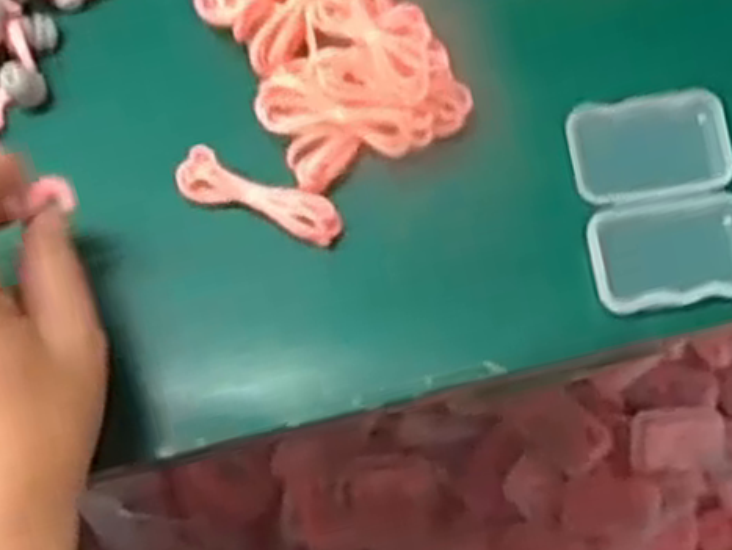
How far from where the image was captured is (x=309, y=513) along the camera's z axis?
719 millimetres

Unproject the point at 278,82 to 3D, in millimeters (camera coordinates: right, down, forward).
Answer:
(-31, -67, 420)

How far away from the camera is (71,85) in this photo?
447mm

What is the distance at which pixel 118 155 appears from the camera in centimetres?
45.9

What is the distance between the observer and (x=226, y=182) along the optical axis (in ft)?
1.348

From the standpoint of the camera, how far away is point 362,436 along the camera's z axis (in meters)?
0.746

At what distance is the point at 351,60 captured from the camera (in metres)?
0.418

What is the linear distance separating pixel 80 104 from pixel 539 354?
0.197 metres

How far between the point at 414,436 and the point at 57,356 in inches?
16.79

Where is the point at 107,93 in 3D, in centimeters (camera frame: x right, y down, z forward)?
(-9.8, -6.8, 45.4)

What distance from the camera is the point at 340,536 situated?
0.715m

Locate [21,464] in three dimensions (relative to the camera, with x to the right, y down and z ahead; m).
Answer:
(-0.097, 0.053, 0.325)

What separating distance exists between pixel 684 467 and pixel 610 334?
308mm

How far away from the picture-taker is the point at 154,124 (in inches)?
18.25

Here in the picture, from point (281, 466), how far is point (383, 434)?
0.068 metres

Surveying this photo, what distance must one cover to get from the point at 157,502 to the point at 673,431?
0.344 meters

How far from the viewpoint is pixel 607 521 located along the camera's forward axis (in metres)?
0.666

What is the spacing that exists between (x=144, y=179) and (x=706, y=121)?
0.697 feet
